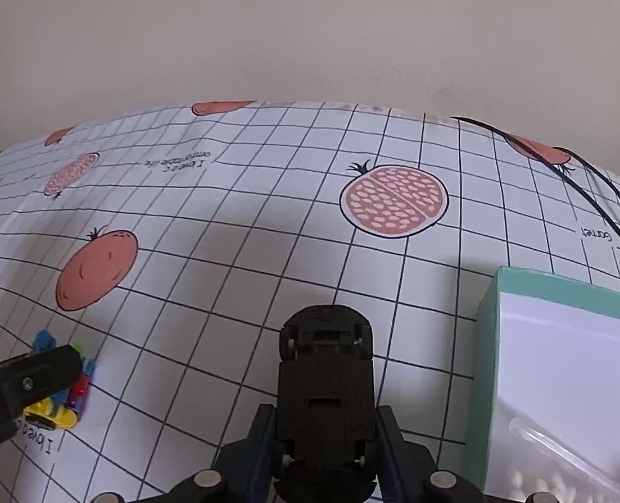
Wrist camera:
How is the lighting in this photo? Soft and a little dim
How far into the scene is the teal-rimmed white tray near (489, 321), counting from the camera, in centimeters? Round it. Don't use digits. twelve centimetres
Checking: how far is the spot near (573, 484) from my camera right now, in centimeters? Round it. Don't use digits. seven centimetres
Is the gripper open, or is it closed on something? Closed on a black object
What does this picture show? A black gripper holds a dark toy car with its underside showing, above a white grid-patterned cloth printed with red fruit, with a teal-edged white box on the right and a small colourful object on the left.
